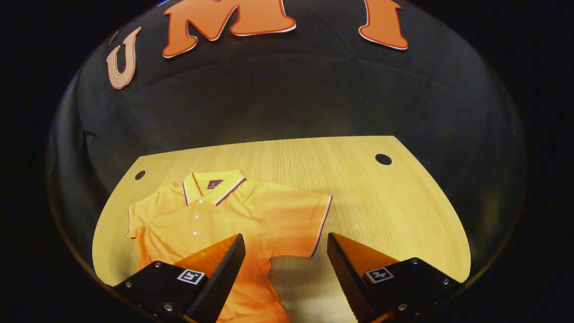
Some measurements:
For the spot at pixel (x=273, y=262) versus the spot at pixel (x=156, y=128), closer to the camera is the spot at pixel (x=273, y=262).
The spot at pixel (x=365, y=92) lies at roughly 0.403 meters from the camera.
The nearer to the camera, of the spot at pixel (x=243, y=156) and the spot at pixel (x=360, y=277), is the spot at pixel (x=360, y=277).
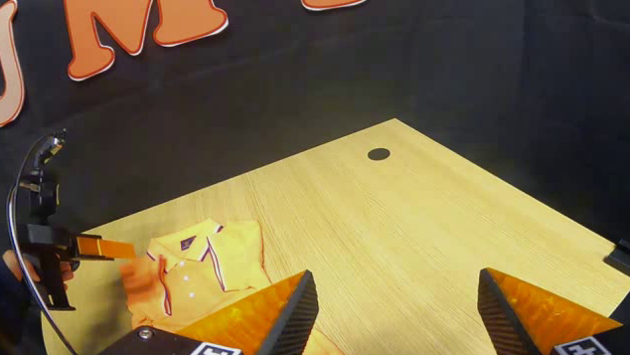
For the spot at pixel (x=459, y=290) versus the spot at pixel (x=588, y=320), closer to the camera is the spot at pixel (x=588, y=320).
The spot at pixel (x=159, y=197) lies at roughly 0.760 meters from the camera.
The nearer to the camera, of the spot at pixel (x=404, y=92) and the spot at pixel (x=310, y=184), is the spot at pixel (x=310, y=184).
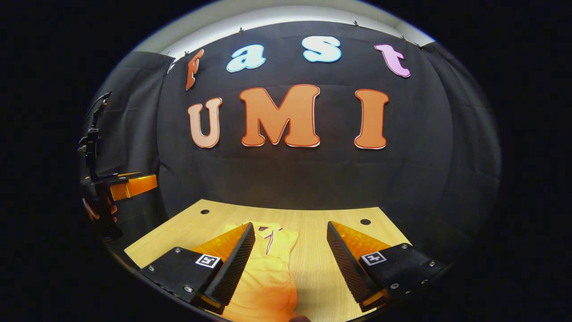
For the spot at pixel (x=220, y=148) versus the spot at pixel (x=358, y=127), closer to the camera is the spot at pixel (x=358, y=127).
The spot at pixel (x=221, y=241) lies at roughly 0.098 meters from the camera.
